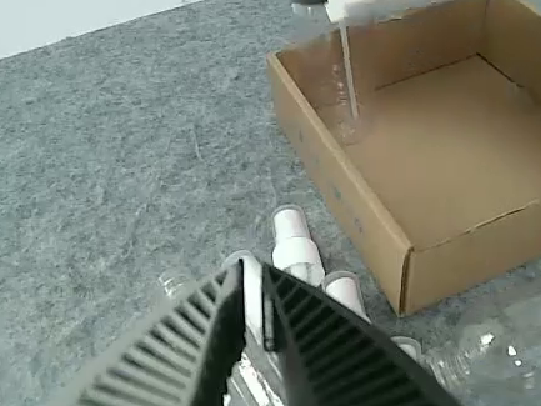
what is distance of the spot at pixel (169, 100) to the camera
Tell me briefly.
Looks like 17.0 inches.
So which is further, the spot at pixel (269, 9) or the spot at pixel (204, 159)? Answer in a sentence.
The spot at pixel (269, 9) is deeper.
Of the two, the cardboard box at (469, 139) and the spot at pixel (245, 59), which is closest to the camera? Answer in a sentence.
The cardboard box at (469, 139) is closer to the camera.
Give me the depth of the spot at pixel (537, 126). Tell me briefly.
Depth: 13.8 inches.
